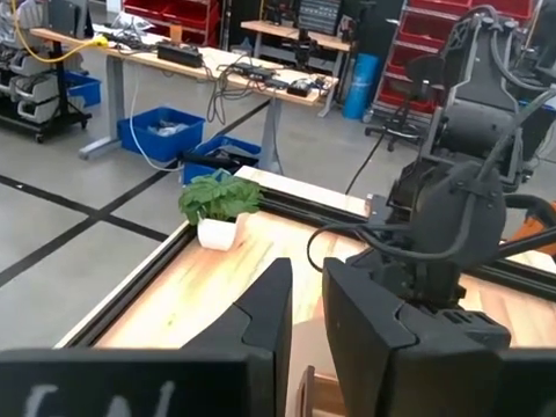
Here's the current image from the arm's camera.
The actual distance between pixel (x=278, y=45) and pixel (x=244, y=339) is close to four hundred twenty-four centimetres.
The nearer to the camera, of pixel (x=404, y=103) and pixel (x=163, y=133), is pixel (x=163, y=133).
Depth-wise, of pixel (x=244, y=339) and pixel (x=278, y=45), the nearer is pixel (x=244, y=339).
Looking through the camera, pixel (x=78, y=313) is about one hundred fifty-one centimetres away.
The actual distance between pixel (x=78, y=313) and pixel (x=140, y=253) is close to forty-four centimetres.
